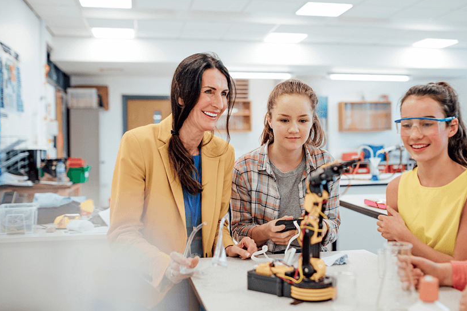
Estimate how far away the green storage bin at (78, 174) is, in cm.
434.0
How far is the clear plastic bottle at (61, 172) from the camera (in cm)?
407.8
